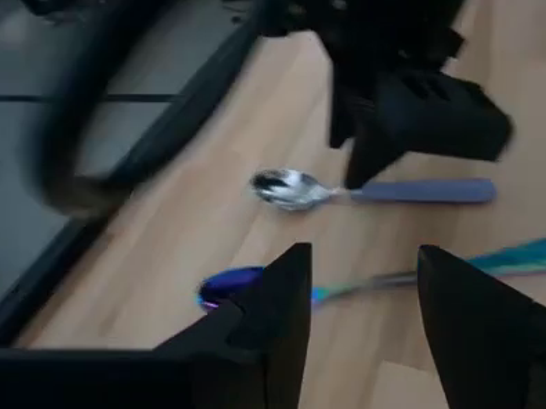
### Is it at most 4.9 inches in a straight line from the gripper's fingertips to the lavender handle?
[a] Yes
[b] No
b

### Compared with the lavender handle, is the silver spoon at (x=288, y=188) on the right or the left in the picture?
[a] left
[b] right
a

### Quick one: is the iridescent spoon at (x=532, y=257) right or left of the gripper in the frame?
[a] left
[b] right
b

### In the image, should the silver spoon at (x=288, y=188) move up or down to reach the iridescent spoon at (x=532, y=257)?
[a] up
[b] down
b

